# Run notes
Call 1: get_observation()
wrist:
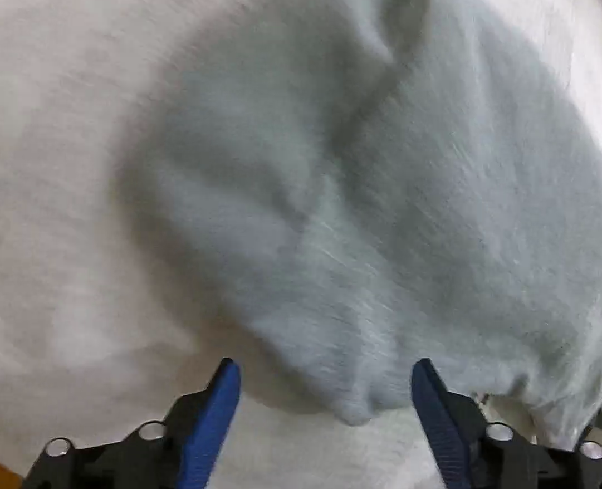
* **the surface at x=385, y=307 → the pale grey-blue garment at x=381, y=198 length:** 1.9 inches.
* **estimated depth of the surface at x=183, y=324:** 5.1 inches.
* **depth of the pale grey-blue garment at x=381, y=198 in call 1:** 5.5 inches.
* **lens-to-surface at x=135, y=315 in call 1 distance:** 4.8 inches.
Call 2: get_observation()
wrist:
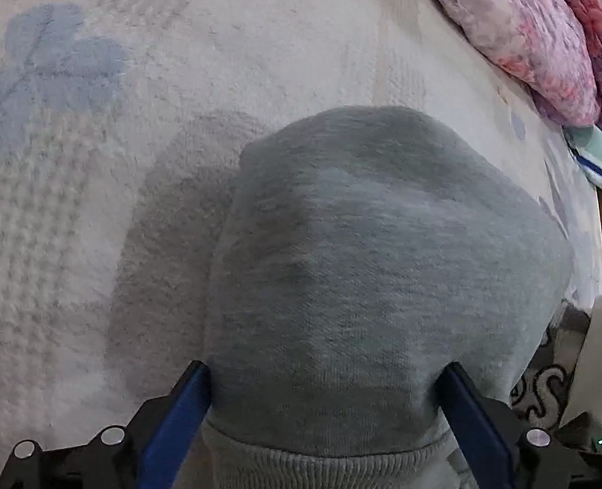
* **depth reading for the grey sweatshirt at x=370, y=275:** 3.9 inches.
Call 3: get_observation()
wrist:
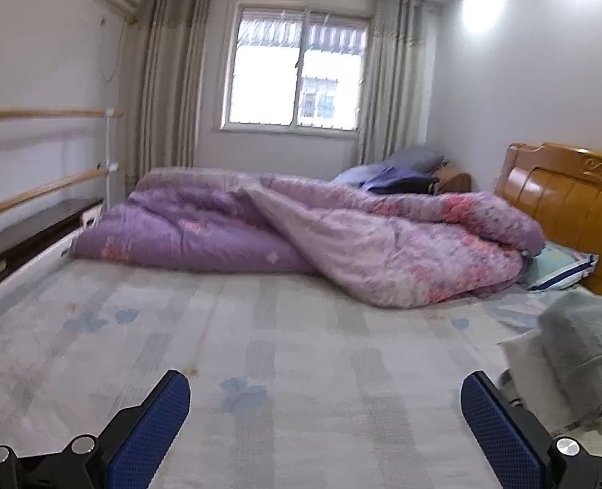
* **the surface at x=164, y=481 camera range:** 13.2 inches.
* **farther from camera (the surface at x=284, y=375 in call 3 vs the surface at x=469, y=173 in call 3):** The surface at x=469, y=173 in call 3.
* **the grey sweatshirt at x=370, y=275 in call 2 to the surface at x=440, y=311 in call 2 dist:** 1.1 inches.
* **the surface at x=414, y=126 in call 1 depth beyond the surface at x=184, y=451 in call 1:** 2.7 inches.
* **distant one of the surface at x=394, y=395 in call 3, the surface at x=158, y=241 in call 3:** The surface at x=158, y=241 in call 3.
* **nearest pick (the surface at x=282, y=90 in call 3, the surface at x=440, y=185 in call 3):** The surface at x=440, y=185 in call 3.
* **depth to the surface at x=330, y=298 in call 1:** 5.4 inches.
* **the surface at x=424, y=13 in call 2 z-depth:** 12.5 inches.
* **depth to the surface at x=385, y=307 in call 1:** 5.8 inches.
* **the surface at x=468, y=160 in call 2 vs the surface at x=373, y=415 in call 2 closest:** The surface at x=373, y=415 in call 2.
